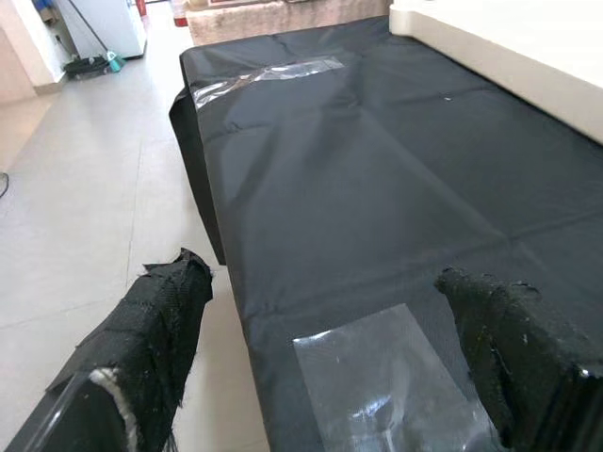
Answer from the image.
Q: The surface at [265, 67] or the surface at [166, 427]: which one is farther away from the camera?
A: surface at [265, 67]
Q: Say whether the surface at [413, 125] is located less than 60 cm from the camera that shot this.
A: Yes.
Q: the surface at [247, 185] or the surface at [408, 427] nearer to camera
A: surface at [408, 427]
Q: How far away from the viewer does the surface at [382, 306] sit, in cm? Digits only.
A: 19.4
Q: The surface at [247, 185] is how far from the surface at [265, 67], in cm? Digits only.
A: 26.0
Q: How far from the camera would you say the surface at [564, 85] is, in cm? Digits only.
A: 32.3
